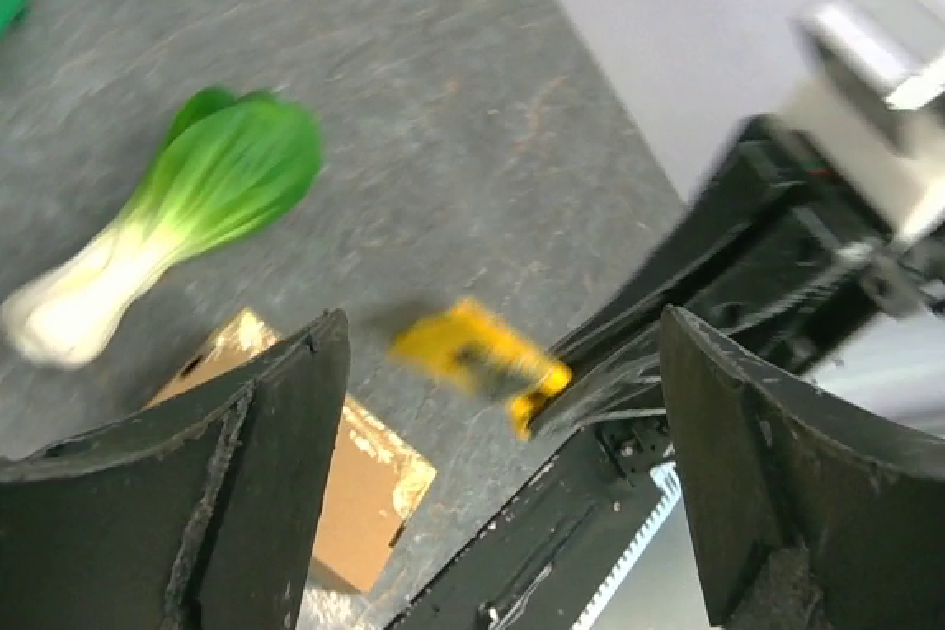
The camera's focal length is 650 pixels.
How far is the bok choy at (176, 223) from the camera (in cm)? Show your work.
True span ≈ 22.8 cm
Endpoints: (48, 365), (287, 102)
Span in pixels = √((287 - 48)² + (365 - 102)²) = 355 px
Depth = focal length × true span / span in pixels = 650 × 22.8 / 355 = 41.7 cm
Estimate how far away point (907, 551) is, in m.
0.055
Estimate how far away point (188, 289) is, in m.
0.465
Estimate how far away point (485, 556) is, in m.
0.522
